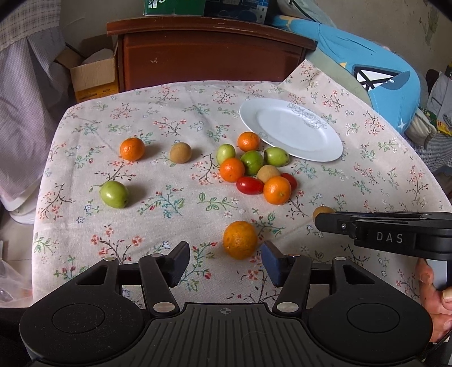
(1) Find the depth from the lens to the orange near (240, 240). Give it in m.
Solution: 0.179m
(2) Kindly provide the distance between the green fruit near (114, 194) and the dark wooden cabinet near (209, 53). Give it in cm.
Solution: 36.6cm
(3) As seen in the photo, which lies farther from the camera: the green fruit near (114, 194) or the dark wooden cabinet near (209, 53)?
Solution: the dark wooden cabinet
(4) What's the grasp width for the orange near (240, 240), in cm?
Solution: 3.2cm
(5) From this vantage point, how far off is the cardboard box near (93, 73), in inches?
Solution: 15.5in
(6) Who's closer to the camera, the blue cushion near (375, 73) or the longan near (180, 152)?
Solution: the longan
